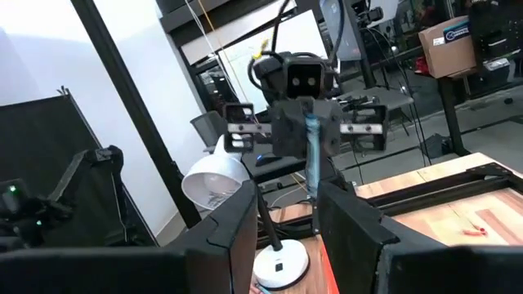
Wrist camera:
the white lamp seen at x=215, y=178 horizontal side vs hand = left
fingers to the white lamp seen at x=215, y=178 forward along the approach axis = 34.3 centimeters
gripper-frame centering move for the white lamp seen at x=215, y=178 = left by 10.6 centimeters / down by 17.2 centimeters
